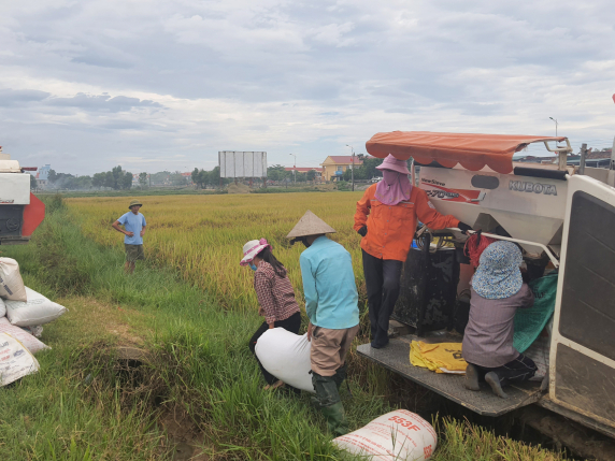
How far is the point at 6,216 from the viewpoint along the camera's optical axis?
9140 mm

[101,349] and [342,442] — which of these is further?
[101,349]

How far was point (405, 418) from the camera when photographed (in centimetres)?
321

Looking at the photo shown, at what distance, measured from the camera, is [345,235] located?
11141mm

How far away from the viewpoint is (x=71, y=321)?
555cm

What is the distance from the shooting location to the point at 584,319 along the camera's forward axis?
2.91m

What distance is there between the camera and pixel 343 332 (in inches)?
140

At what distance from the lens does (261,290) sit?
13.5 feet

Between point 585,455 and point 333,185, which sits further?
point 333,185

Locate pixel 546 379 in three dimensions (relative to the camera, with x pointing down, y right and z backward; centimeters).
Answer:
(98, 157, -330)

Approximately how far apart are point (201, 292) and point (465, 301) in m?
3.78

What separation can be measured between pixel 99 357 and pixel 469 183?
351cm

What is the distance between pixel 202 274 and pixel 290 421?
4.41 m

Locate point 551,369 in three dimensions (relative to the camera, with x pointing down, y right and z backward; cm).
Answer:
(87, 153, -315)

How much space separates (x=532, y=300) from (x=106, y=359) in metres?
3.54

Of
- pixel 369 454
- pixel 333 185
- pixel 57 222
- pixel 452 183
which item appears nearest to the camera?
pixel 369 454

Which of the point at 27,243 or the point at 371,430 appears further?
the point at 27,243

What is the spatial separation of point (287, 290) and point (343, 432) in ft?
4.31

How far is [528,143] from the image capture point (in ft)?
10.6

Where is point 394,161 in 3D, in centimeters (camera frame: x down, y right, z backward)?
(-58, 73, -424)

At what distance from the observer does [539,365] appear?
355cm

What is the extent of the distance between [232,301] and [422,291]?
268 cm

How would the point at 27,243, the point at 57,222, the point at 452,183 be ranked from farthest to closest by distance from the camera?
the point at 57,222 → the point at 27,243 → the point at 452,183
